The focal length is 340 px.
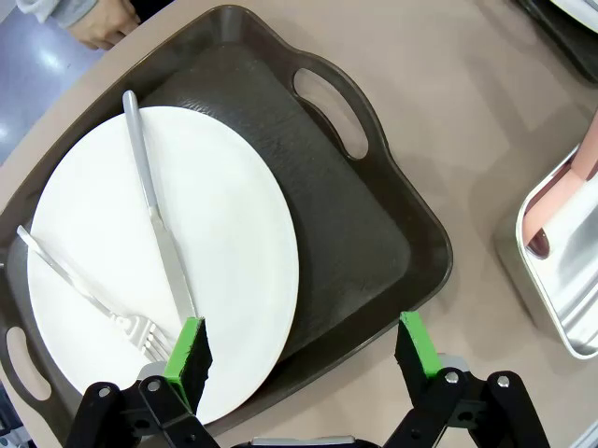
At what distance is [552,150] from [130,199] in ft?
1.150

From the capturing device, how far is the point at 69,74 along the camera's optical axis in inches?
48.57

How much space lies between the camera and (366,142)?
244mm

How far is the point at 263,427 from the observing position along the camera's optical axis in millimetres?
230

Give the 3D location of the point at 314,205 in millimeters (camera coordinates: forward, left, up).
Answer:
(243, -12, 17)

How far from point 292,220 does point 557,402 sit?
27.7cm

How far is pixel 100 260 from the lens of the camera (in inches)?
9.53

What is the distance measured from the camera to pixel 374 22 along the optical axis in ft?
0.837

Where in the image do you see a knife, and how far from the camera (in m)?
[154,210], 0.239 m

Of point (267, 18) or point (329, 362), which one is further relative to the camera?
point (267, 18)

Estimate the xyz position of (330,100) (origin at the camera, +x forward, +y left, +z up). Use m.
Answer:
(0.251, -0.025, 0.100)

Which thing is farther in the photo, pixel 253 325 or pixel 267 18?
pixel 267 18

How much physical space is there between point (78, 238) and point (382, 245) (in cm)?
24.5

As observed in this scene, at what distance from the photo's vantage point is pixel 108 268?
0.241 metres

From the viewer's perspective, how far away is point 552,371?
206 millimetres

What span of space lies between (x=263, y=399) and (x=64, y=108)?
1.126 feet

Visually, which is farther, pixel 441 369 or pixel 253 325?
pixel 253 325

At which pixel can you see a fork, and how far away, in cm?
(85, 294), 24.4 cm

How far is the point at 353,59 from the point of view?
25.3cm
